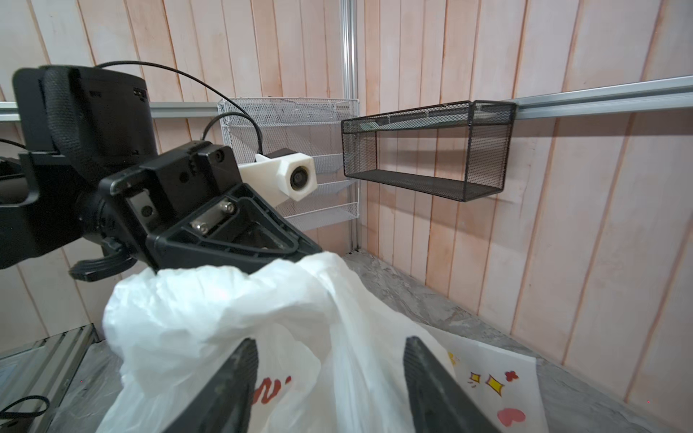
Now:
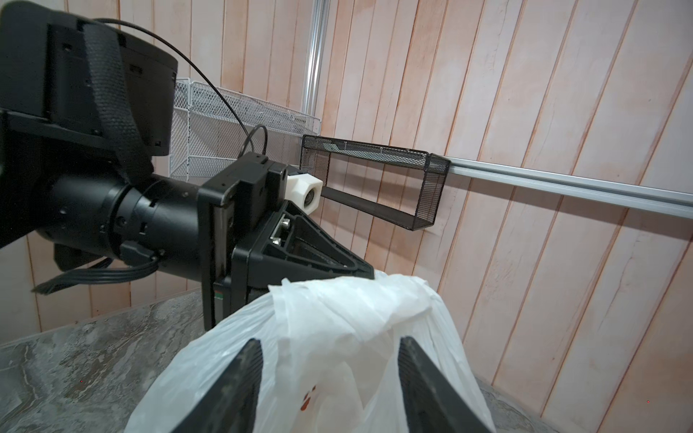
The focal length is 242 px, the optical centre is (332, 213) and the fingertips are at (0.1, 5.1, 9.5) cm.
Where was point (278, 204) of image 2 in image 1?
[222, 188]
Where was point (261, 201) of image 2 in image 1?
[192, 187]
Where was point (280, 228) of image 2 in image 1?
[218, 213]
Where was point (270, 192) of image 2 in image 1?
[208, 177]
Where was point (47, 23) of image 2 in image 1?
[37, 79]
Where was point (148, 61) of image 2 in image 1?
[108, 85]
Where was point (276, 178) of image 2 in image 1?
[206, 161]
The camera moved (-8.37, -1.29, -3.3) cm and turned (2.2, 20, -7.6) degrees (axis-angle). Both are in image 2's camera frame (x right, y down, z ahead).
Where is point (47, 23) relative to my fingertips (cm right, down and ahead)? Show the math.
In image 1: (37, 79)
Lens distortion: small
With the camera's turn undone = (37, 79) rotated by (-2.2, -20, 7.6) degrees = (-278, -89)
Parallax in x = -278 - 47 = -325 px
Pixels from centre = -278 - 332 = -610 px
Depth = (focal length × move right - pixels from centre × move ahead) / parallax = (242 × (-8.37) - (-610) × (-3.3)) / (-325) = (-2025.54 - 2013) / (-325) = -4038.54 / (-325) = 12.4 cm
Right of the camera ≈ -14.7 cm
Down from the camera ≈ -9.2 cm
Offset = (right, down, depth) - fingertips = (-14.7, -9.2, 12.4) - (0.1, 5.1, 9.5) = (-14.8, -14.3, 2.9) cm
Would closing now pinch that exact spot? no
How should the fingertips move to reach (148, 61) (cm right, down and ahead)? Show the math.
In image 1: (108, 85)
Lens distortion: small
With the camera's turn undone = (108, 85) rotated by (-2.2, -20, 7.6) degrees = (-88, -21)
Parallax in x = -88 - 148 = -236 px
Pixels from centre = -88 - 332 = -420 px
Depth = (focal length × move right - pixels from centre × move ahead) / parallax = (242 × (-8.37) - (-420) × (-3.3)) / (-236) = (-2025.54 - 1386) / (-236) = -3411.54 / (-236) = 14.5 cm
Right of the camera ≈ -11.0 cm
Down from the camera ≈ -8.5 cm
Offset = (right, down, depth) - fingertips = (-11.0, -8.5, 14.5) - (0.1, 5.1, 9.5) = (-11.1, -13.6, 5.0) cm
Would closing now pinch that exact spot? no
